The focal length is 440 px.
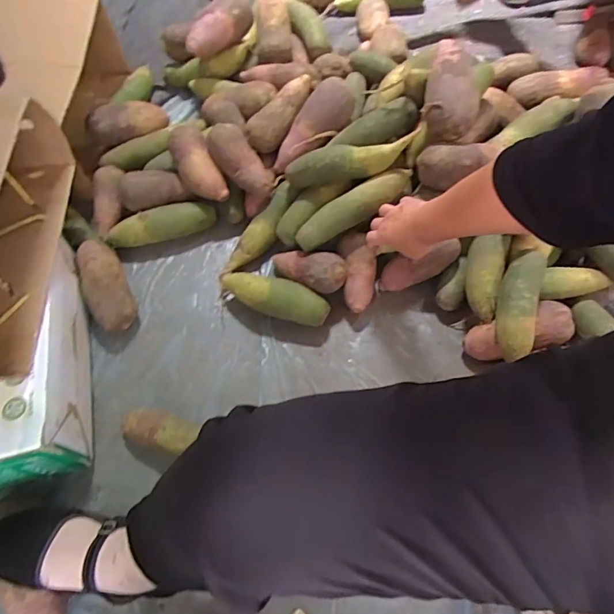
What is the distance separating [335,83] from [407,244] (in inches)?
13.66

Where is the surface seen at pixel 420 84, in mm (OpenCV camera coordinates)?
(179, -349, 688)

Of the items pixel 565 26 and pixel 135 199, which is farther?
pixel 565 26

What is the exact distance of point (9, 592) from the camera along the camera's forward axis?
52.1cm

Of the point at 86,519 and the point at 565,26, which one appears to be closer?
the point at 86,519

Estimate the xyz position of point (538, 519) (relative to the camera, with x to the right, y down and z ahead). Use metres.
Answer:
(0.155, 0.142, 0.292)

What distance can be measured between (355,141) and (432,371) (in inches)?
15.80

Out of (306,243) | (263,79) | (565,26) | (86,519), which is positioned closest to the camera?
(86,519)

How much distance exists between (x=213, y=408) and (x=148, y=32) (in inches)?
35.86

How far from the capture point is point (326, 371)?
0.708 metres

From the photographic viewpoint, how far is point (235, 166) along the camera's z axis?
74.8 cm

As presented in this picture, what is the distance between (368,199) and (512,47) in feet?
2.308

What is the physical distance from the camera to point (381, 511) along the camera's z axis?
0.249m

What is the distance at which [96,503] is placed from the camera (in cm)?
62.2

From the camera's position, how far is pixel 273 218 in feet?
2.530

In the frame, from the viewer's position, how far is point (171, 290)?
2.514 ft

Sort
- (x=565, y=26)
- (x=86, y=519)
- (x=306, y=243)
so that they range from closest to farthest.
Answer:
(x=86, y=519) → (x=306, y=243) → (x=565, y=26)

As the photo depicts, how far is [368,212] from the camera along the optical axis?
2.329 ft

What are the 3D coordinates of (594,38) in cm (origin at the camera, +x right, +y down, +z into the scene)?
(64.5, -60.2, 98.1)

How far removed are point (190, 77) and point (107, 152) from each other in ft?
0.866

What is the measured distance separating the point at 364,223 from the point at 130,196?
41.9cm

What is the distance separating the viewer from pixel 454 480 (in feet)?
0.882
